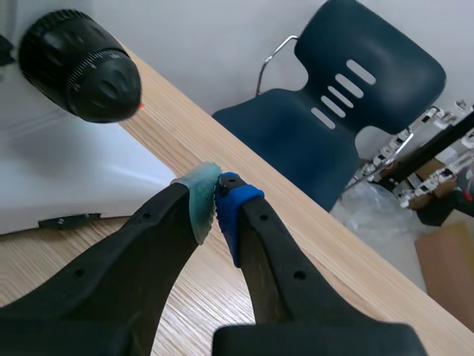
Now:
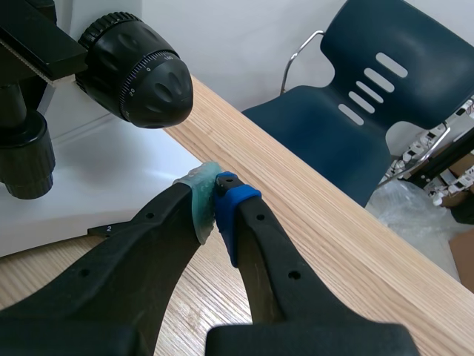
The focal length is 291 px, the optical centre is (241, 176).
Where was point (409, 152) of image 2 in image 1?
[379, 156]
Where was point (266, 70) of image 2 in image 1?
[242, 71]
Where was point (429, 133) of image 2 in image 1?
[397, 139]
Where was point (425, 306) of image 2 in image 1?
[373, 299]
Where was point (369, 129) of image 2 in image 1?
[339, 133]
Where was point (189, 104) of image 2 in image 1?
[135, 101]
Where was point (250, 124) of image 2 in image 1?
[215, 124]
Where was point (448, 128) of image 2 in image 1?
[411, 134]
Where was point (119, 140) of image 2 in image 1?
[72, 135]
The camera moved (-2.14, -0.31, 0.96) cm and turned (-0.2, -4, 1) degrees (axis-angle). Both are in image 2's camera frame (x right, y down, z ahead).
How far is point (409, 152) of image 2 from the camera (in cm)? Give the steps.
In image 1: (379, 156)
Lens distortion: small
Without the rotation = (379, 156) rotated by (0.2, 4, -1) degrees = (404, 152)
Disparity in x = 404 - 409 = -5 px, too small to triangulate
Depth ≈ 150.8 cm
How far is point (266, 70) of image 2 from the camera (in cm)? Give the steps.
In image 1: (242, 71)
Lens distortion: small
Without the rotation = (242, 71) rotated by (0.2, 4, -1) degrees = (261, 69)
Disparity in x = 261 - 266 = -5 px, too small to triangulate
Depth ≈ 113.2 cm
